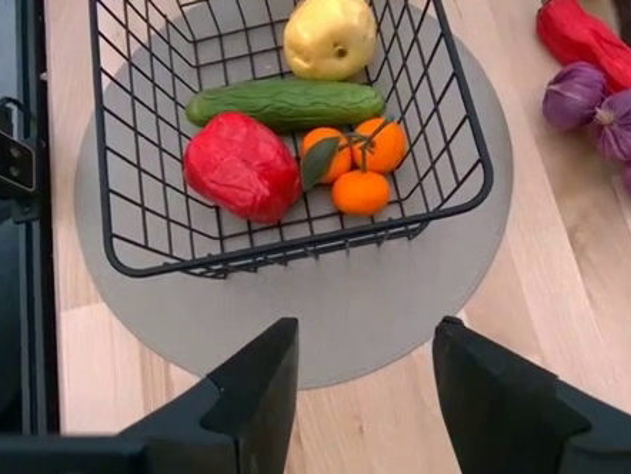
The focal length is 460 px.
the red pepper at <243, 176> - width - 3.3 in
distance camera to the red pepper at <243, 176> - 12.7 in
the yellow pear-shaped fruit at <331, 27> distance to camera - 14.2 in
measured depth of the green cucumber at <293, 104> - 14.3 in
